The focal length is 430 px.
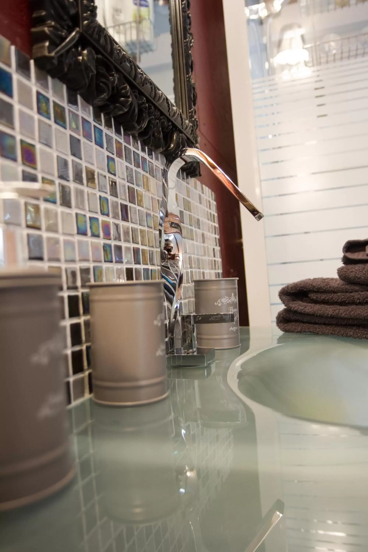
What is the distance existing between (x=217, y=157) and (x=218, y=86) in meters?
0.25

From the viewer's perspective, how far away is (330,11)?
4.82ft

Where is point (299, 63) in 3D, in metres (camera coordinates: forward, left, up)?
(1.46, -0.39, 0.72)

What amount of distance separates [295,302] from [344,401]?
0.98 feet

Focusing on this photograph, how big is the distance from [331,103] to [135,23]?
885 mm

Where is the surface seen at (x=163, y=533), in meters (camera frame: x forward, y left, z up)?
(0.22, 0.01, -0.13)

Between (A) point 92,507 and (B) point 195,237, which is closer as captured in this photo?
(A) point 92,507

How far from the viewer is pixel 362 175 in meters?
1.36

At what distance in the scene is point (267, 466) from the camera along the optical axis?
0.29 meters

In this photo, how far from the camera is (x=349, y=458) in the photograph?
0.96 ft

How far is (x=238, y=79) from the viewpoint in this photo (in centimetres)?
138

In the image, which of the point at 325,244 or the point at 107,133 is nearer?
the point at 107,133

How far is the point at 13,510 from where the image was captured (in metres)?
0.24

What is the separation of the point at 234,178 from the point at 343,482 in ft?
4.09

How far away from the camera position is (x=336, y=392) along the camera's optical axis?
2.12ft

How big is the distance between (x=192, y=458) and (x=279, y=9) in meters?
1.63

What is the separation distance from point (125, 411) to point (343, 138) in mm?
1256

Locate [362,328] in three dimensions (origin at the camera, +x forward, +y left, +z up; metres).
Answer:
(0.81, -0.34, -0.10)

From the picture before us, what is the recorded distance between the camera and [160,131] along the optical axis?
75 centimetres

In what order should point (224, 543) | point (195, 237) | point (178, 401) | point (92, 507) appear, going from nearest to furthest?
point (224, 543)
point (92, 507)
point (178, 401)
point (195, 237)

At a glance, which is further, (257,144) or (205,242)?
(257,144)

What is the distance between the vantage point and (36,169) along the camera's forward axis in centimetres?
45

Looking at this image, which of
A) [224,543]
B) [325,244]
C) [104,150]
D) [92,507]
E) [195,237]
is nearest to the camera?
[224,543]
